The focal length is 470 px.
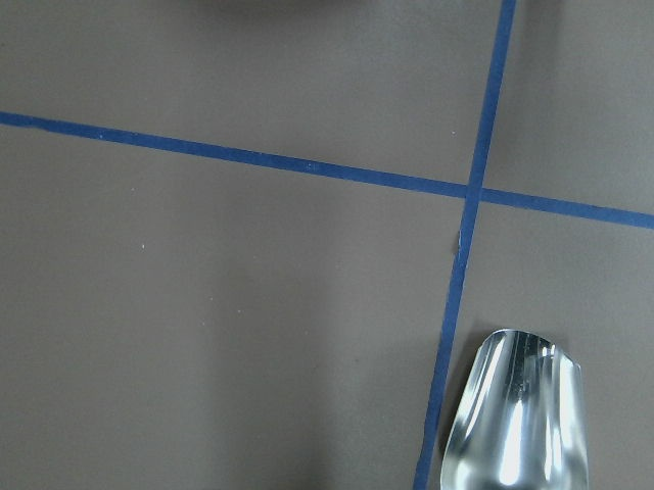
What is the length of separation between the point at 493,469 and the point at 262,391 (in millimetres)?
176

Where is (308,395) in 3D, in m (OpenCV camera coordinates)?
(-0.015, 0.116, 0.361)

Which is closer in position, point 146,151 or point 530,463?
point 530,463

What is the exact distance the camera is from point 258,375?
363 mm

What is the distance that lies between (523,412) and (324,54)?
297mm

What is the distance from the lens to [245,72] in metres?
0.358

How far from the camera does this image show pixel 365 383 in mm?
357

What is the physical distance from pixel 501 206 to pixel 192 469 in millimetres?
310

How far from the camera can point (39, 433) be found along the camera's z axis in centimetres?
37.7

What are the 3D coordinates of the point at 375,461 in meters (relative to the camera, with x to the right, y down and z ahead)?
(0.036, 0.166, 0.358)

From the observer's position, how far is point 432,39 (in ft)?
1.139

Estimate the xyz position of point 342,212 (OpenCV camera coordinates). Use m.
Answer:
(0.011, -0.023, 0.355)

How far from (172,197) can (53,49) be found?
15.1 cm

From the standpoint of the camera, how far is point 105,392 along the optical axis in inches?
14.66

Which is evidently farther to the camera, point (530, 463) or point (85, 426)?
point (85, 426)

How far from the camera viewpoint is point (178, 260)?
0.366m

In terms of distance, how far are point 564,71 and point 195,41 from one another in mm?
274

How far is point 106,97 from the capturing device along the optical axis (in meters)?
0.367

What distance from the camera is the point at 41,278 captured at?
0.374 m

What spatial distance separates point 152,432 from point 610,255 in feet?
1.216
